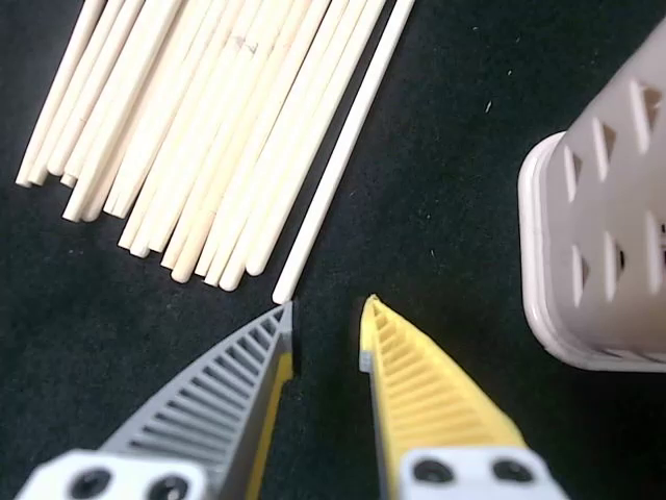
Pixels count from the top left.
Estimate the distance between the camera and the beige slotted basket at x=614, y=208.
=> 0.099 m
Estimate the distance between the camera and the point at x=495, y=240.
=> 0.148 m
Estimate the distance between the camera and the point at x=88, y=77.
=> 0.165 m
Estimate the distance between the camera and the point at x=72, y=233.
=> 0.158 m
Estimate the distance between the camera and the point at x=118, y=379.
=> 0.148 m
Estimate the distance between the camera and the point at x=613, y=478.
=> 0.134 m
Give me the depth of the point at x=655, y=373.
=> 0.139 m
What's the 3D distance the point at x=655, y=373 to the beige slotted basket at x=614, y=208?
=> 0.071 m
